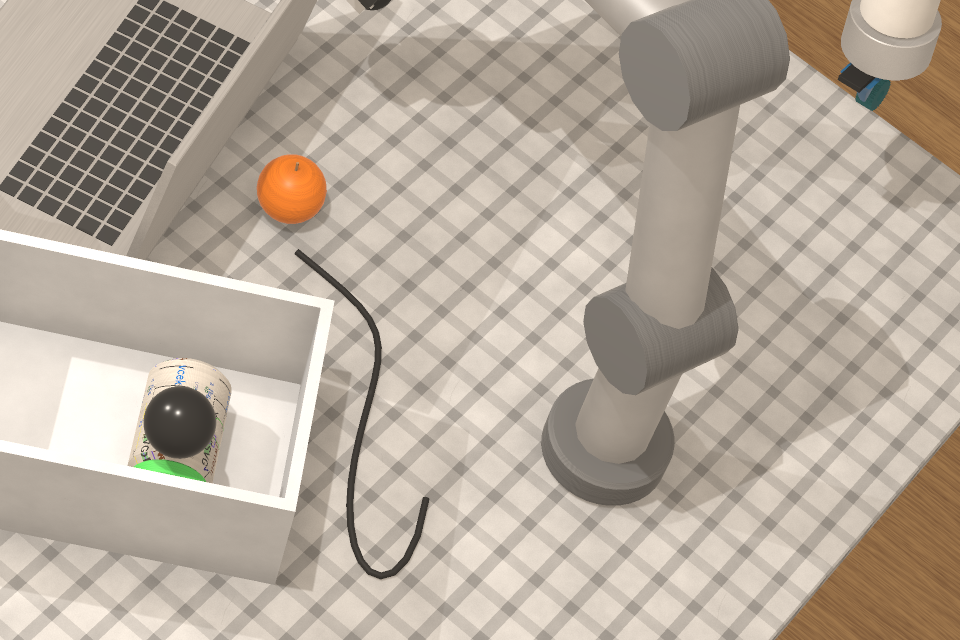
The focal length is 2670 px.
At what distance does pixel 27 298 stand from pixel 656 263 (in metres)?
0.531

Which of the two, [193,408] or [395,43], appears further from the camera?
[395,43]

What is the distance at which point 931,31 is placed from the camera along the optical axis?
224.7 cm

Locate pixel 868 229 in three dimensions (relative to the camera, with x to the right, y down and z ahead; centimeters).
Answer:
(35.8, -8.3, 245.7)

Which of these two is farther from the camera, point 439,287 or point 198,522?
point 439,287

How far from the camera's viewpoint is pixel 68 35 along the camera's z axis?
2385 millimetres

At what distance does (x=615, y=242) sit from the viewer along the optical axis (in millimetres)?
2391

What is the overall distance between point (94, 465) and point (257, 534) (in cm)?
14.0

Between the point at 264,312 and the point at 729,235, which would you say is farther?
the point at 729,235

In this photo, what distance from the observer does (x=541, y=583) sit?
7.162 feet

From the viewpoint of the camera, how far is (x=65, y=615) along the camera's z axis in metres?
2.084

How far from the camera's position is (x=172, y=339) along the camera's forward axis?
7.243 feet

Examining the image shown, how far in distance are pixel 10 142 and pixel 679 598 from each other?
27.41 inches

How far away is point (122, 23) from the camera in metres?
2.403

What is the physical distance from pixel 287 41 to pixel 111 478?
50.7cm

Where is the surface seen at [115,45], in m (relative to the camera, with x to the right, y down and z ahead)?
(-0.326, -0.246, 2.387)

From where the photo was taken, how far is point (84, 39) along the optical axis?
7.827 feet
